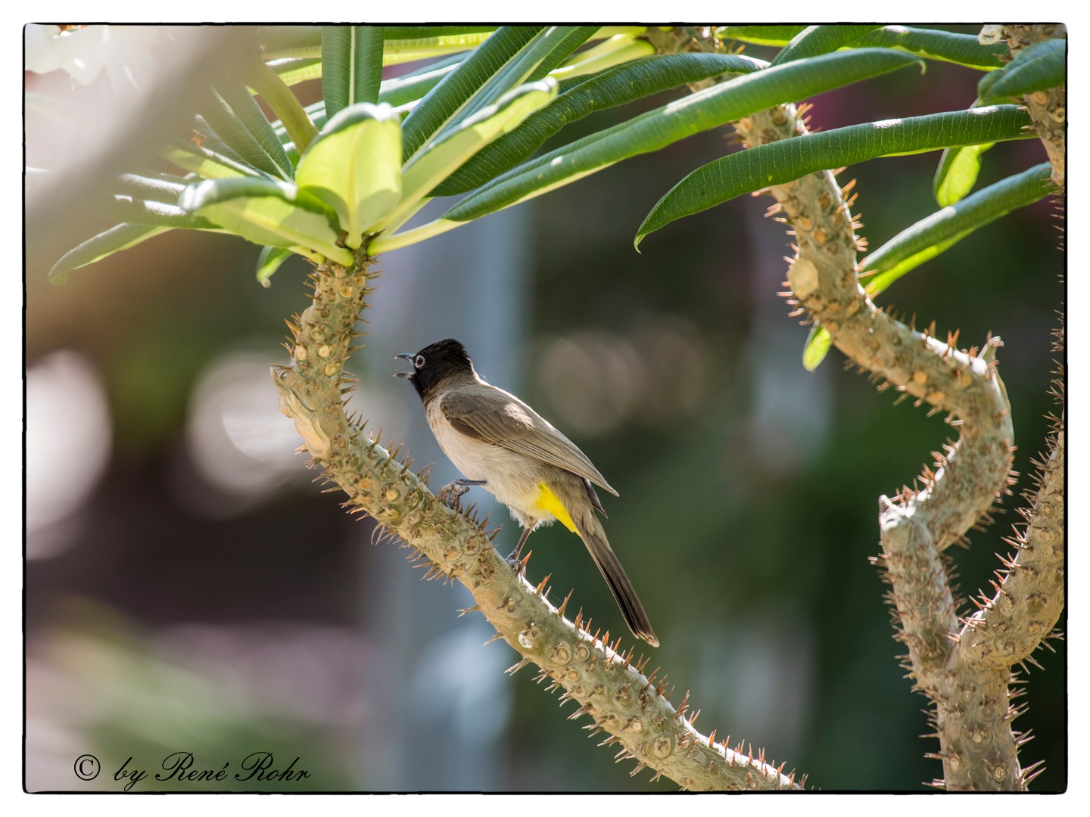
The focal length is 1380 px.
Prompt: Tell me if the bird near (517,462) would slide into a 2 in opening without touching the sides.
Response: no

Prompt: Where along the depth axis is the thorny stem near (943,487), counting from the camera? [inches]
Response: roughly 27.6 in

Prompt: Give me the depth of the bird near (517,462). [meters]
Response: roughly 0.780 m

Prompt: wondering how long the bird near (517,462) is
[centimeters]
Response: roughly 21.4 cm

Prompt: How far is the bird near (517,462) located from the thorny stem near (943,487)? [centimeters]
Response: roughly 23.2 cm

